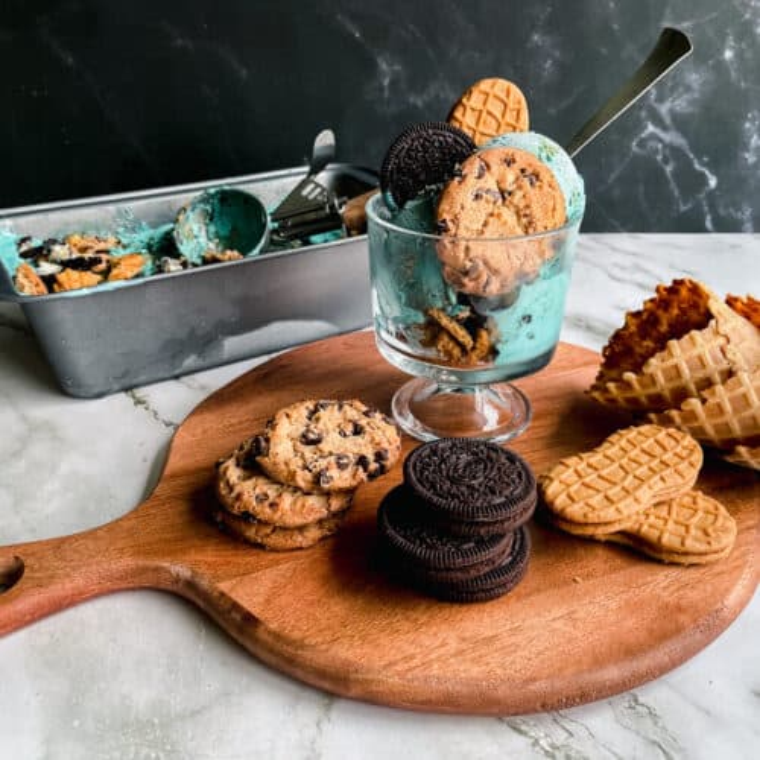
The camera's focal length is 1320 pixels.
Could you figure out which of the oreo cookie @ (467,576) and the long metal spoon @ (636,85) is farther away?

the long metal spoon

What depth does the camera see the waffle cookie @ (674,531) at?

18.0in

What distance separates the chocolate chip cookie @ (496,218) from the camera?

19.0in

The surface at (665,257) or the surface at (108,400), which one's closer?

the surface at (108,400)

